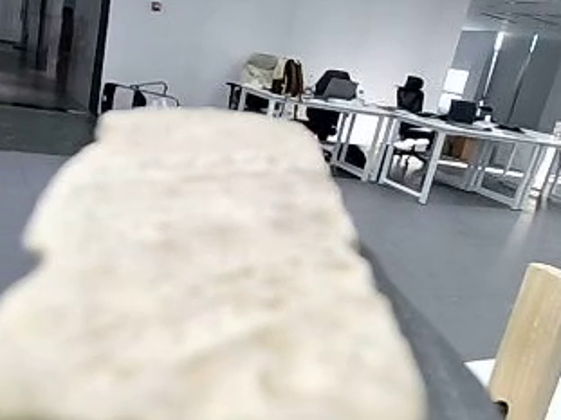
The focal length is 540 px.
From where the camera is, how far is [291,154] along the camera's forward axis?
0.08 meters

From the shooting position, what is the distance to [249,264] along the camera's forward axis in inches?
2.52

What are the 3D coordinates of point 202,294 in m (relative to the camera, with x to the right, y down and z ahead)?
(-0.009, 0.009, 0.060)

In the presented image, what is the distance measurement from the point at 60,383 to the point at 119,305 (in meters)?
0.01

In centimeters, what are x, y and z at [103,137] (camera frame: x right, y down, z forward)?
(-2.6, -1.1, 7.9)

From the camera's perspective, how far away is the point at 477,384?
71mm

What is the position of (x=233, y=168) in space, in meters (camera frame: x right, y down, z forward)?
(-0.007, -0.006, 0.075)

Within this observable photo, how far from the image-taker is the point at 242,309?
60mm

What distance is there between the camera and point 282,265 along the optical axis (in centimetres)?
6.5

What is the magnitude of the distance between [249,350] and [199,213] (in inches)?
0.76

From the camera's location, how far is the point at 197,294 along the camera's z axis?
0.06 metres

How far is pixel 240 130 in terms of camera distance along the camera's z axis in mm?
84

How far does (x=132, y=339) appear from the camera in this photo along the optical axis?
0.06 metres

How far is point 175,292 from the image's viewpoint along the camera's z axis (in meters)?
0.06

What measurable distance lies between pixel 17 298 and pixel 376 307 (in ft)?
0.13
